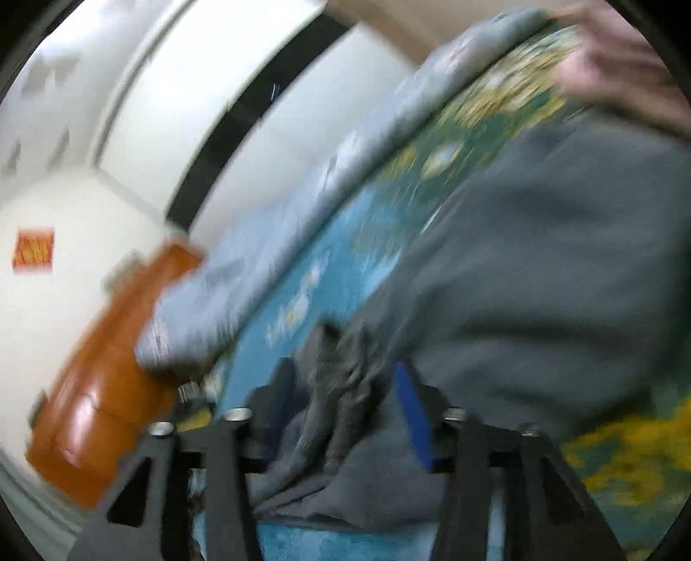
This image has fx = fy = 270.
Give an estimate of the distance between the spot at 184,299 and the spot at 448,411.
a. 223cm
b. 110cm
b
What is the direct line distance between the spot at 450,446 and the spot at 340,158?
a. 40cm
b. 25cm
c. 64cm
c
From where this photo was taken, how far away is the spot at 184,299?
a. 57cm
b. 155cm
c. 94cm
c
